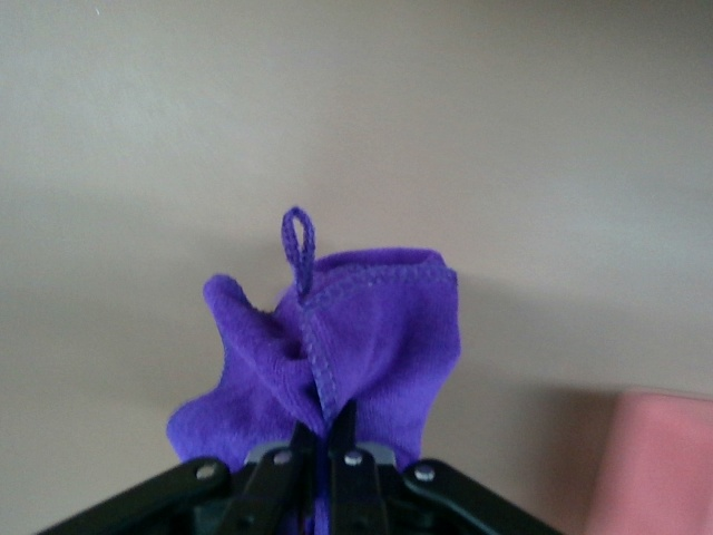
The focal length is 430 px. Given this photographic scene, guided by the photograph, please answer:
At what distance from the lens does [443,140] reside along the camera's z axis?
286 millimetres

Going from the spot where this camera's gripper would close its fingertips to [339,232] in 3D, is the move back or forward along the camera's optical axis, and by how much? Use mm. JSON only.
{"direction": "forward", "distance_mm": 129}

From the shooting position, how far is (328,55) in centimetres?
27.7

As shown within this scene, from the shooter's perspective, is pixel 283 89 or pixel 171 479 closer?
pixel 171 479

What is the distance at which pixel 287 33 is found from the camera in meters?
0.274

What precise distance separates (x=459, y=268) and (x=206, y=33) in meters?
0.226

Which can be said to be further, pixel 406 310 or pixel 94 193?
pixel 94 193

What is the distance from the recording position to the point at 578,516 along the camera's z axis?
32.7cm

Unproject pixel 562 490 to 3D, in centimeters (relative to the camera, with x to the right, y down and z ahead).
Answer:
(15.4, 16.8, 32.4)

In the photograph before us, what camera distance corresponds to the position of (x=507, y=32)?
27.7 centimetres

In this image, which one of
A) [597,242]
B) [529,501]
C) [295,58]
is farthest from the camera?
[529,501]

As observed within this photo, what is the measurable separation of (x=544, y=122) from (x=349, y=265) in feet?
0.580

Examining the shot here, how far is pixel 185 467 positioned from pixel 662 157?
1.095 ft

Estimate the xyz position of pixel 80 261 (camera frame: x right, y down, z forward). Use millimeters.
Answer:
(-190, -5, 291)

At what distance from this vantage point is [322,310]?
0.560ft

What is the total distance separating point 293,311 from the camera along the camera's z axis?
204mm

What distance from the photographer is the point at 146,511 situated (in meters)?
0.095

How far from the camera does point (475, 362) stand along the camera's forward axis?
1.010 feet

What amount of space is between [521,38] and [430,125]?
0.264ft

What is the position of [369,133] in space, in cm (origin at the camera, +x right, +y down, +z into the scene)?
(0.7, -9.0, 28.4)

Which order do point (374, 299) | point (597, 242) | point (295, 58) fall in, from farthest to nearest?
1. point (597, 242)
2. point (295, 58)
3. point (374, 299)

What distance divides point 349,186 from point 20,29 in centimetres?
23.0

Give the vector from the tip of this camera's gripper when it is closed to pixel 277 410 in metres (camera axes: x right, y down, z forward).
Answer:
(-0.023, -0.001, 0.015)

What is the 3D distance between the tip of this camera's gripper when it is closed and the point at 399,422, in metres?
0.027

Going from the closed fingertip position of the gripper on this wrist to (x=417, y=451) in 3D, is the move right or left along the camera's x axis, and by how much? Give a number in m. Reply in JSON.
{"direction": "right", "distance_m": 0.034}

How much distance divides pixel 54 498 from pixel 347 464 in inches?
12.66
